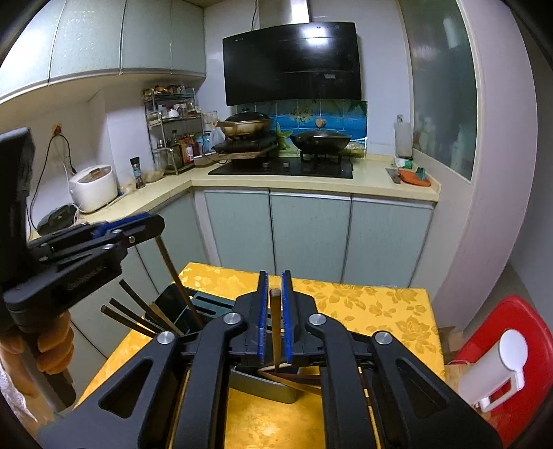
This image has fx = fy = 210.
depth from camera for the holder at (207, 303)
Estimated at 25.5 cm.

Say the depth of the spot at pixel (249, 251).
The depth is 116.8 cm.

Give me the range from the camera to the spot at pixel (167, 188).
94.0 cm from the camera.

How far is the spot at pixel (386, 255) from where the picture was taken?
It's about 91.1 cm away.

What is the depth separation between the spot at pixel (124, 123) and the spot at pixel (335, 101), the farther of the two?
The gap is 21.5 cm.

